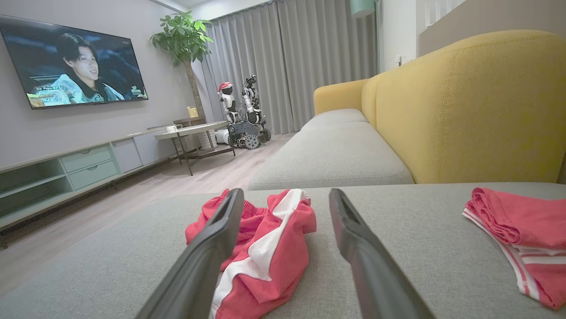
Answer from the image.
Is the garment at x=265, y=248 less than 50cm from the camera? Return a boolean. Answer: True
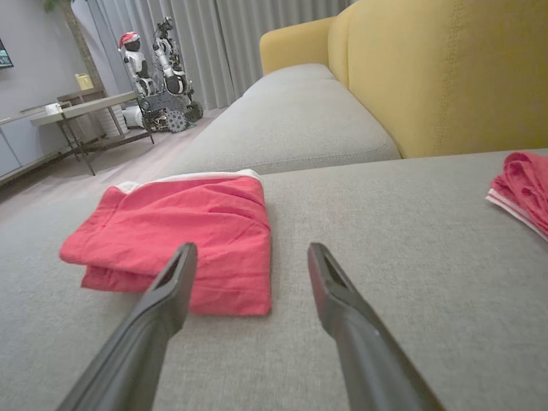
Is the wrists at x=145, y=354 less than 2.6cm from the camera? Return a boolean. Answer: False
